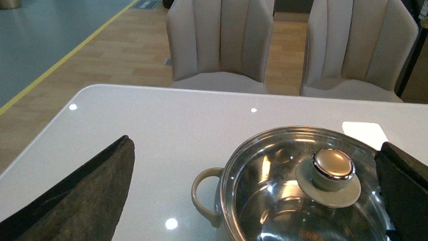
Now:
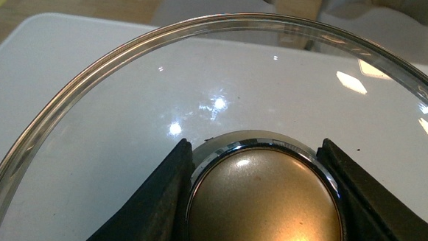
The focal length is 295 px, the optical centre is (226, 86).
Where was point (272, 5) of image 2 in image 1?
[262, 83]
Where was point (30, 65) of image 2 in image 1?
[89, 118]
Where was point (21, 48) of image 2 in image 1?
[80, 108]
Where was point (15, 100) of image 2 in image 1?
[81, 141]
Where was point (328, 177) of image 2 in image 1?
on the gripper
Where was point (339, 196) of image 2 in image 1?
on the gripper
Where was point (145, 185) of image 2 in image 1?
on the gripper
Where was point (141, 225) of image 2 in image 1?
on the gripper
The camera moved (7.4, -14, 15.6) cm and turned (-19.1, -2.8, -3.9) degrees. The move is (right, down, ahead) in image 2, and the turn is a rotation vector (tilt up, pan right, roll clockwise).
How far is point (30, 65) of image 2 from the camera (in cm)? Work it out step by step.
Same point in image 1: (89, 118)
Lens distortion: small
Without the rotation = (89, 118) rotated by (19.1, 2.8, 3.9) degrees = (105, 10)
Parallax in x = 105 - 30 = 75 px
Pixels from centre = 105 - 226 = -121 px
Depth = (focal length · move right - pixels from centre · move ahead) / parallax = (295 · 7.4 - (-121) · 15.6) / 75 = (2183 - (-1887.6)) / 75 = 4070.6 / 75 = 54.3 cm
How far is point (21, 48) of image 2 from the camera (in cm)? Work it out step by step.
Same point in image 1: (80, 108)
Lens distortion: small
Without the rotation = (80, 108) rotated by (19.1, 2.8, 3.9) degrees = (95, -1)
Parallax in x = 95 - 21 = 74 px
Pixels from centre = 95 - 226 = -131 px
Depth = (focal length · move right - pixels from centre · move ahead) / parallax = (295 · 7.4 - (-131) · 15.6) / 74 = (2183 - (-2043.6)) / 74 = 4226.6 / 74 = 57.1 cm
